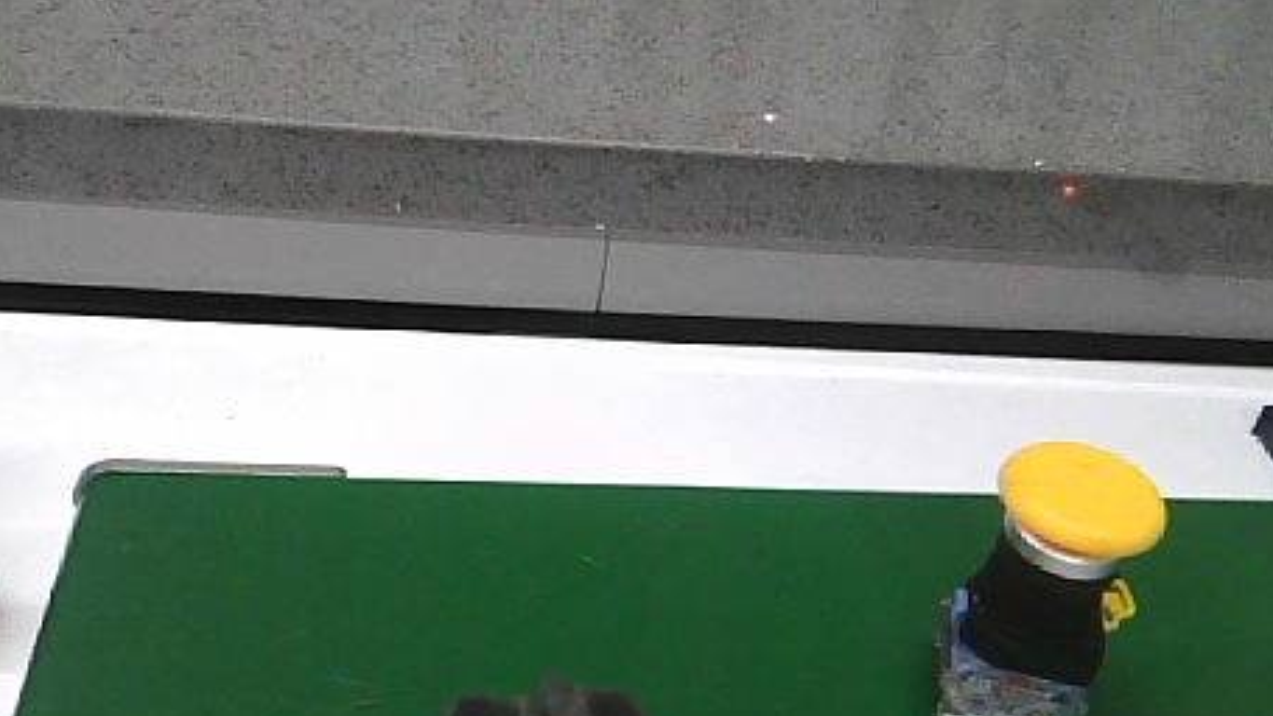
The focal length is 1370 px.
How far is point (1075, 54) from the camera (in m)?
0.654
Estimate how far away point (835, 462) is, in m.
0.558
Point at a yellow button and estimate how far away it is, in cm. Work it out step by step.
Pixel: (1072, 496)
Opposite edges: (1003, 500), (1162, 500)
Span in pixels = 1162 - 1003 = 159 px
Real span ≈ 3.7 cm
Distance = focal length × real span / span in pixels = 1370 × 3.7 / 159 = 31.9 cm
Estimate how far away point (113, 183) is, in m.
0.557
